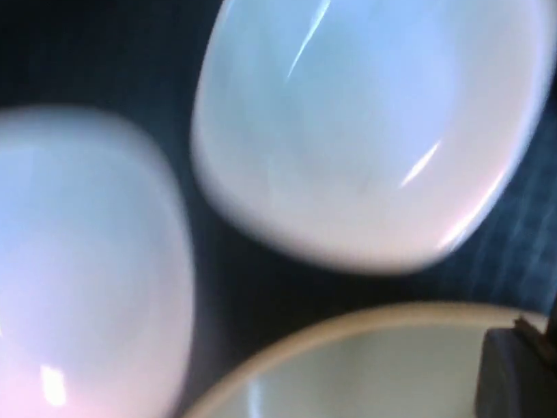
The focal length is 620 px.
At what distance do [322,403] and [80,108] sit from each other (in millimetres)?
171

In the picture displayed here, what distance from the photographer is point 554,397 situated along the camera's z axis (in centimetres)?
8.5

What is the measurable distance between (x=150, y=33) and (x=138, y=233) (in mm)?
89

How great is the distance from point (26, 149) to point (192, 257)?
8.7 cm

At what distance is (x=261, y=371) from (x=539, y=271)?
0.407 ft

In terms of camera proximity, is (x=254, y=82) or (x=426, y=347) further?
(x=254, y=82)

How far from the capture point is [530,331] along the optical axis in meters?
0.10

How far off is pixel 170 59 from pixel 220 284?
0.10 metres

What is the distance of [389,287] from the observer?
0.834 ft

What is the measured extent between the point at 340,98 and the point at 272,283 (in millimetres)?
84

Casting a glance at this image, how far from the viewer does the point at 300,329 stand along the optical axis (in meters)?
0.26

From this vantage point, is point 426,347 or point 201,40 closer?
point 426,347

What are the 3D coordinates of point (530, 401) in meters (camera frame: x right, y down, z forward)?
(0.035, 0.027, 0.085)

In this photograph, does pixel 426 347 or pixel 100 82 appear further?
pixel 100 82

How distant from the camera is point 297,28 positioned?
0.854ft

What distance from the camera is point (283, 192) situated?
0.852ft

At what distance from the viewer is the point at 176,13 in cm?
27.7

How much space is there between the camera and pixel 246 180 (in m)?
0.26

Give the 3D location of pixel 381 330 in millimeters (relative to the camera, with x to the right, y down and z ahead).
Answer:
(30, 35, 179)

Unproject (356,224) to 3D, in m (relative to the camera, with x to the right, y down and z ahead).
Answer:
(0.031, 0.006, 0.244)

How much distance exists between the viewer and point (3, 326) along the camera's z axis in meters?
0.29
